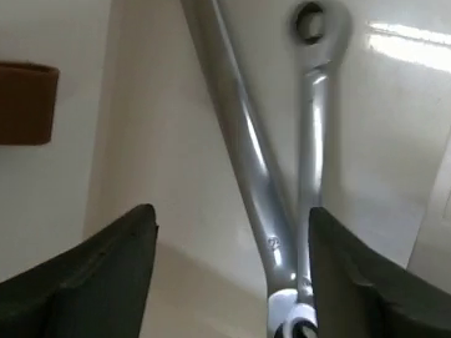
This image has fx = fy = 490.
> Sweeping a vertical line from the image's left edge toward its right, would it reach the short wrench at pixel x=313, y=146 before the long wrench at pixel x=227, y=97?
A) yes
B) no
B
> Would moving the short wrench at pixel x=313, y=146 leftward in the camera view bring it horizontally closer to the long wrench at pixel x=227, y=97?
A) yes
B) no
A
